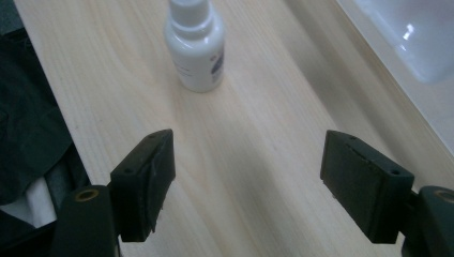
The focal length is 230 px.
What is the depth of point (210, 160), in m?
0.150
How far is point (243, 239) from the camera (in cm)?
14.1
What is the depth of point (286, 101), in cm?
16.0
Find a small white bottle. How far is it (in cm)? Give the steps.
Position in the image: (194, 32)
Edges: (167, 46), (223, 46)
Apparent span = 223 − 167 = 56 px
Physical span ≈ 2.9 cm
Depth = focal length × physical span ÷ apparent span = 230 × 2.9 ÷ 56 = 11.9 cm
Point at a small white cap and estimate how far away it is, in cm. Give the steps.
Position in the image: (190, 11)
Edges: (170, 13), (209, 13)
Apparent span = 209 − 170 = 39 px
Physical span ≈ 1.7 cm
Depth = focal length × physical span ÷ apparent span = 230 × 1.7 ÷ 39 = 10.0 cm
